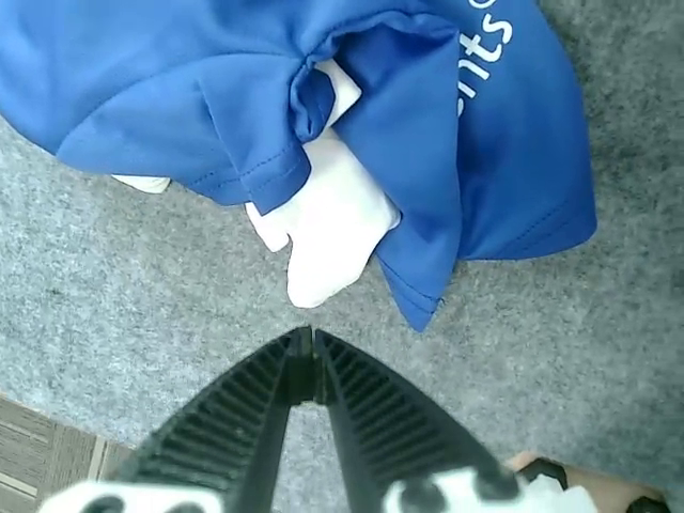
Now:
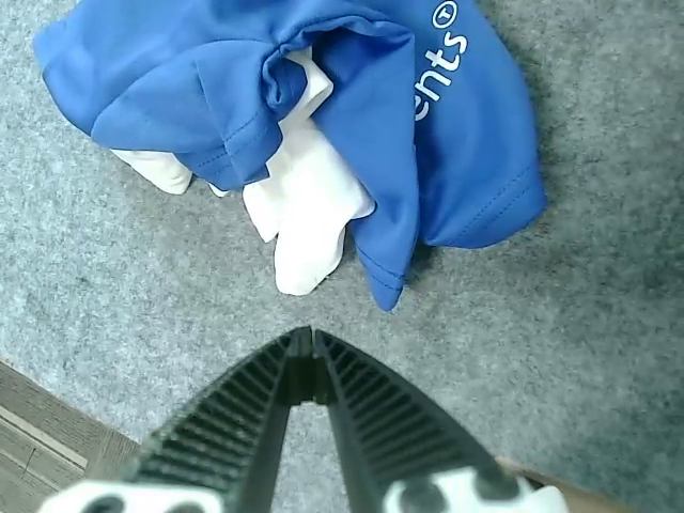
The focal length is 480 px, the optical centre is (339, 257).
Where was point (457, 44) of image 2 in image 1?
[500, 31]
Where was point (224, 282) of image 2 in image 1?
[225, 290]
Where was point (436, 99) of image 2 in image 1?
[472, 96]
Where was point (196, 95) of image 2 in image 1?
[199, 121]
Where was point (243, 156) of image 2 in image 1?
[265, 192]
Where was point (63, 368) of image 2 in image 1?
[49, 387]
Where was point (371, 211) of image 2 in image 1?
[397, 223]
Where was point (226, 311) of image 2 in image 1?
[230, 321]
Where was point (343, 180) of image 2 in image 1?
[369, 196]
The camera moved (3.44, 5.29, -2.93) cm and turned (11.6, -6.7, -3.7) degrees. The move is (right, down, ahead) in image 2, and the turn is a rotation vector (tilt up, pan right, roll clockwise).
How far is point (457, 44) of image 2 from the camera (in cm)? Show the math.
In image 1: (500, 31)
Lens distortion: small
Corrected for the turn = (500, 31) rotated by (-11.6, 6.7, 3.7) degrees = (563, 145)
Shift in x = 563 - 457 = 106 px
Pixels from centre = 563 - 339 = 224 px
Depth = (focal length * move right - pixels from centre * move ahead) / shift = (480 * 3.44 - 224 * (-2.93)) / 106 = (1651.2 - (-656.32)) / 106 = 2307.52 / 106 = 21.8 cm
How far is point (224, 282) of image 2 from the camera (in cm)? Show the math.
In image 1: (225, 290)
Lens distortion: small
Corrected for the turn = (225, 290) rotated by (-11.6, 6.7, 3.7) degrees = (275, 383)
Shift in y = 383 - 282 = 101 px
Pixels from centre = 383 - 257 = 126 px
Depth = (focal length * move down - pixels from centre * move ahead) / shift = (480 * 5.29 - 126 * (-2.93)) / 101 = (2539.2 - (-369.18)) / 101 = 2908.38 / 101 = 28.8 cm
